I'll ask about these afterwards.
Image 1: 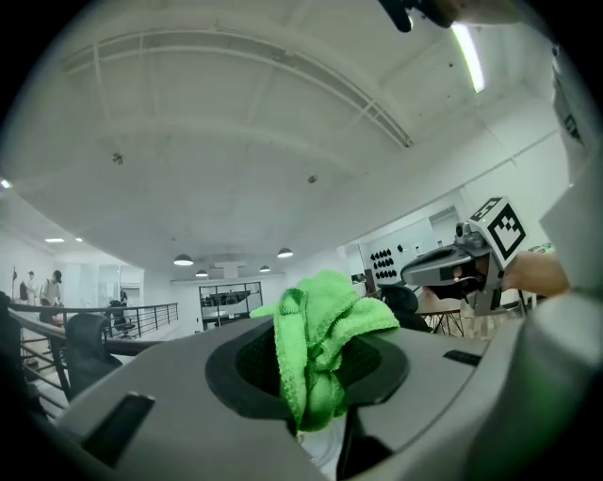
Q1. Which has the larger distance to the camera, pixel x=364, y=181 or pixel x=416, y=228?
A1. Pixel x=416, y=228 is more distant.

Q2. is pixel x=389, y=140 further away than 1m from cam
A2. Yes.

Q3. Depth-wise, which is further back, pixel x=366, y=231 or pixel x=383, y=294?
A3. Pixel x=366, y=231.

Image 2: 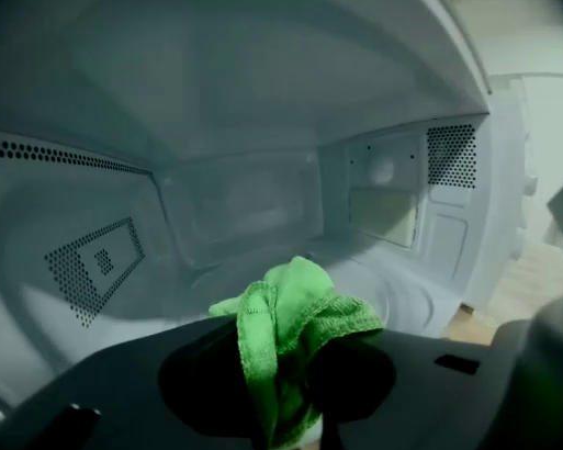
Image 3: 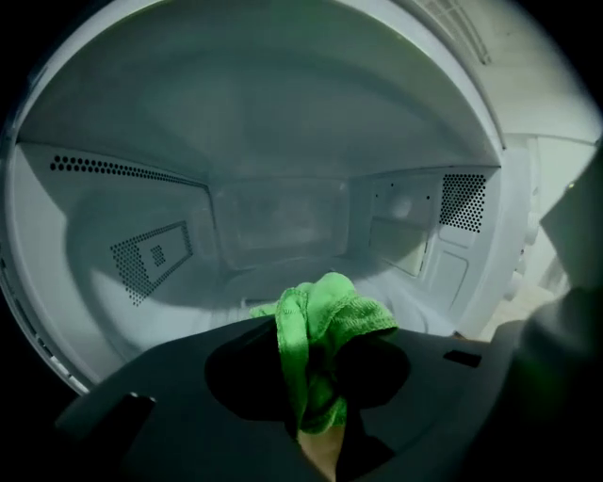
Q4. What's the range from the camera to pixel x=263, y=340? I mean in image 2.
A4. Roughly 0.08m from the viewpoint.

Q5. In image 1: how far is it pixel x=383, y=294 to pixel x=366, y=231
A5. Straight line: 2.85m.

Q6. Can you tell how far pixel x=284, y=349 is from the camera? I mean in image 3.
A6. The depth is 0.08m.

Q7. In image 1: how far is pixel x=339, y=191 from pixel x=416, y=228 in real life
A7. roughly 2.79m

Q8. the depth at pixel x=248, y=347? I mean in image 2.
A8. Around 0.08m.

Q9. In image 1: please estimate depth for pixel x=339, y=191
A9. 3.96m from the camera.

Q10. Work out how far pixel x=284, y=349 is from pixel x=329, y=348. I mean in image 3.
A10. Close to 0.03m.

